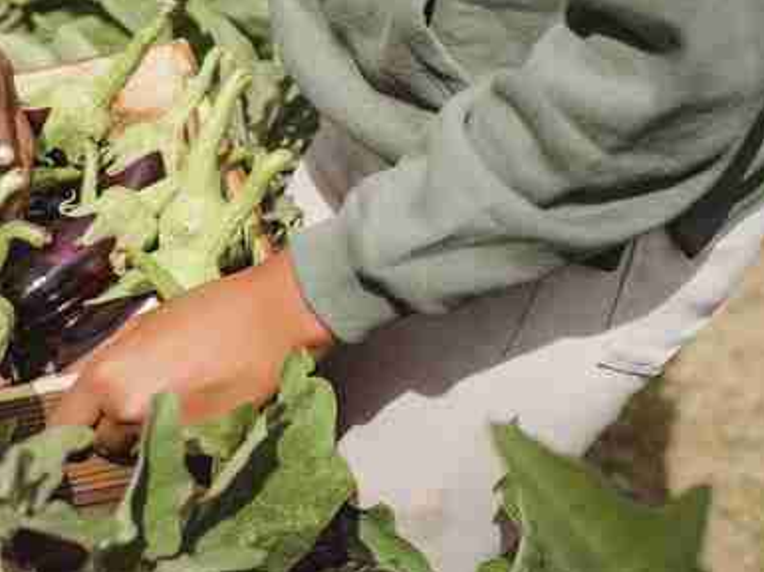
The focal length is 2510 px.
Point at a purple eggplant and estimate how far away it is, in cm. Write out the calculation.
Pixel: (58, 275)
Endpoints: (14, 308), (112, 241)
Size in pixels = √((112 − 14)² + (308 − 241)²) = 119 px
Real size ≈ 7.6 cm
Depth = focal length × real size / size in pixels = 2510 × 7.6 / 119 = 160.3 cm
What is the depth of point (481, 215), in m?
1.372
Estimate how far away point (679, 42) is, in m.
1.274
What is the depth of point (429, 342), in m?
1.582
